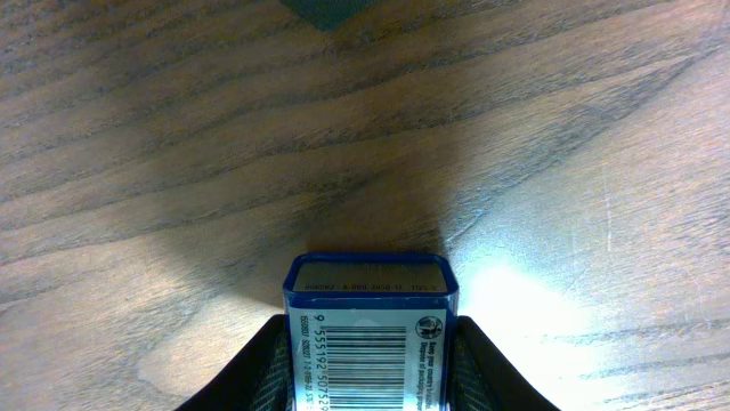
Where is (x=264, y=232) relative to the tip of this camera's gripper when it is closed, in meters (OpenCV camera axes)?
(-0.026, -0.027, 0.001)

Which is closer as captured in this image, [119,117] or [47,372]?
[119,117]

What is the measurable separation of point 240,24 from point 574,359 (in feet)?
0.410

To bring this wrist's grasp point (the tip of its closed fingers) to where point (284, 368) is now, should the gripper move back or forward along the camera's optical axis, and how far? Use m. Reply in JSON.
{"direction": "back", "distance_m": 0.017}

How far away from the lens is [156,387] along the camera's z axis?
0.115m

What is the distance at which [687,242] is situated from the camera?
0.094 metres

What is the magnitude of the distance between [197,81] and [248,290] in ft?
0.181

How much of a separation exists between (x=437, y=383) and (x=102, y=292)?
0.095m

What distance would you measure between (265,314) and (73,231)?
0.181ft

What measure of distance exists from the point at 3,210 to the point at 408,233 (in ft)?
0.347

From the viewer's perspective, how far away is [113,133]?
88 mm

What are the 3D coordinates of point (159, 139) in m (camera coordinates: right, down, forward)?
(-0.050, -0.016, 0.089)

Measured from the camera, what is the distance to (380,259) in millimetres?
94

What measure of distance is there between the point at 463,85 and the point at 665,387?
4.32 inches

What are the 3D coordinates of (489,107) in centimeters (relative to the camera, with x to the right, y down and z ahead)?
(2.8, -2.2, 8.5)

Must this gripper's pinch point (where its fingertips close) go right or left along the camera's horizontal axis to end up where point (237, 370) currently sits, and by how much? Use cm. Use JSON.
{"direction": "left", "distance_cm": 2.2}

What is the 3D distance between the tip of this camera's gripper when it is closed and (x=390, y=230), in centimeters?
2.8

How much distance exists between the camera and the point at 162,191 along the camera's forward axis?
93 millimetres

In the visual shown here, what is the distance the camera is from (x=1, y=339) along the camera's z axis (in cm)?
11.0

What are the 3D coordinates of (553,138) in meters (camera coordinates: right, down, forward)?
(0.044, -0.016, 0.086)

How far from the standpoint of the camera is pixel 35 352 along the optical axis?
0.367 ft

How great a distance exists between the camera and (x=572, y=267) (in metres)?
0.098

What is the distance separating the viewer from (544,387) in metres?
0.112

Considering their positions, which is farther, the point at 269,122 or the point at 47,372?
the point at 47,372

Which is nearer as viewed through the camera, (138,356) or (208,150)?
(208,150)
